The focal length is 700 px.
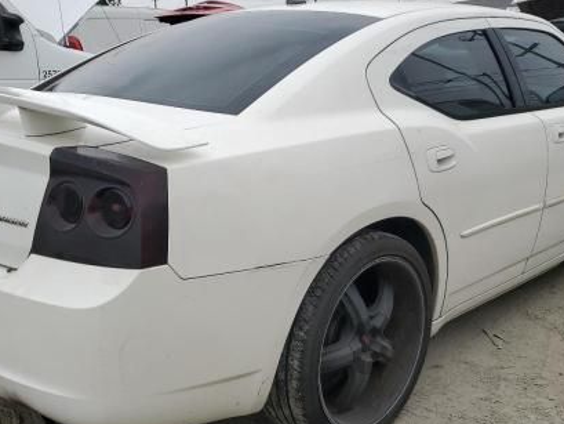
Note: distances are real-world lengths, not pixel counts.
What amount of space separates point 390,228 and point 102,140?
1069 mm

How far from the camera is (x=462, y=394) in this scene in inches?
108

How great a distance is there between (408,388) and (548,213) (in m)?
1.16

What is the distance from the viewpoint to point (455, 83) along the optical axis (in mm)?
2772

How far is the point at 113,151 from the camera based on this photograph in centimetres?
179

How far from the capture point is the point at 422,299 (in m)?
2.49

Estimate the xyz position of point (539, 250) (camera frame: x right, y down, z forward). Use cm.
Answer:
(118, 18, 322)

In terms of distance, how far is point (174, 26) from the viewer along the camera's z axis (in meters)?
3.20

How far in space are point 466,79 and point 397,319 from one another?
1.02 metres

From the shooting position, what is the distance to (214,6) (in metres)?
11.1

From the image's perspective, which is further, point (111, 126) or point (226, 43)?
point (226, 43)

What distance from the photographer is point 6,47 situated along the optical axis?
461cm

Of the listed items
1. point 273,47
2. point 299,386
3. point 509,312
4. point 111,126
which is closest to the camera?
point 111,126

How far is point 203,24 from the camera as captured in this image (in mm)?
3052

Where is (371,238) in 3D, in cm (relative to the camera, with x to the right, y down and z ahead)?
(29, 8, 224)

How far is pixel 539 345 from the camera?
3157 mm

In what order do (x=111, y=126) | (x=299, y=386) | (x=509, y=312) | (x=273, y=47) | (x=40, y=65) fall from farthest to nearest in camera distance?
(x=40, y=65) → (x=509, y=312) → (x=273, y=47) → (x=299, y=386) → (x=111, y=126)

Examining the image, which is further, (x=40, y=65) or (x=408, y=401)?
(x=40, y=65)

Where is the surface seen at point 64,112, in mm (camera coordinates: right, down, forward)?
(-550, -250, 1777)

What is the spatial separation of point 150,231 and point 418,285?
3.68ft

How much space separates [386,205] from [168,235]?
81 cm

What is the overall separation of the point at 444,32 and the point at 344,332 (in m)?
1.26

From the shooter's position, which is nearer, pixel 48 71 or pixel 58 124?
pixel 58 124
